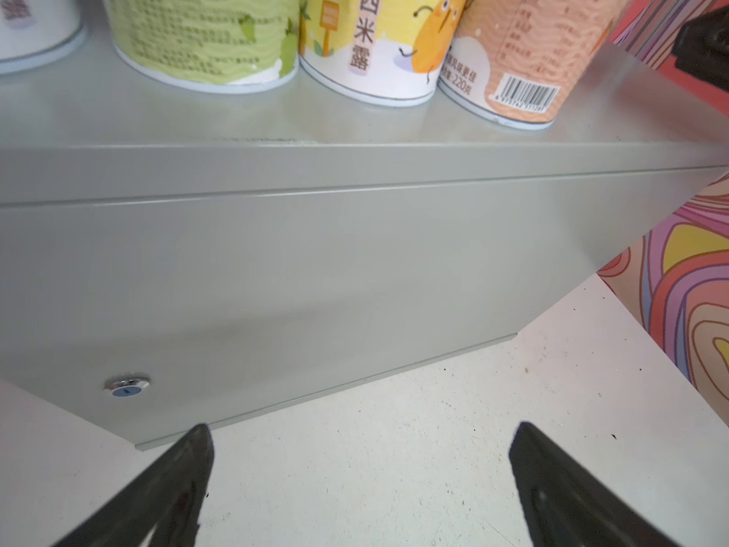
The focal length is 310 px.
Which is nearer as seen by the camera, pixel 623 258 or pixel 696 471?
pixel 696 471

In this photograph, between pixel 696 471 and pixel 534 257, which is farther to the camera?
pixel 696 471

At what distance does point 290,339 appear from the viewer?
23.6cm

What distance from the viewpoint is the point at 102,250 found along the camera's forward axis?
0.118 metres

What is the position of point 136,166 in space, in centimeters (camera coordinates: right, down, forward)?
(-7.4, -3.2, 9.8)

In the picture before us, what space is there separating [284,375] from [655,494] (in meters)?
0.536

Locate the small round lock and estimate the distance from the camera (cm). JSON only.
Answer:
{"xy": [127, 385], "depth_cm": 20.8}

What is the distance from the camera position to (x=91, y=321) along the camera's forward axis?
14.9 centimetres

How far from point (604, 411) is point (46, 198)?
0.657 m

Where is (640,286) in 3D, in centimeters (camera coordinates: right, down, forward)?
(58.9, 2.4, 65.6)

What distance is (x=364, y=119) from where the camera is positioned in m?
0.132

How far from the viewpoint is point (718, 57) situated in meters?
0.164

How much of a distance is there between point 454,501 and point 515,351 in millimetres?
240

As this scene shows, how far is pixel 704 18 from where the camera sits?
0.164m

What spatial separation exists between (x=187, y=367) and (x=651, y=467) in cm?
62.6

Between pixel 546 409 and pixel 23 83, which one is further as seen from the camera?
pixel 546 409

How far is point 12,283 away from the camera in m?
0.117

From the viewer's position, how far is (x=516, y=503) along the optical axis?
0.386 metres
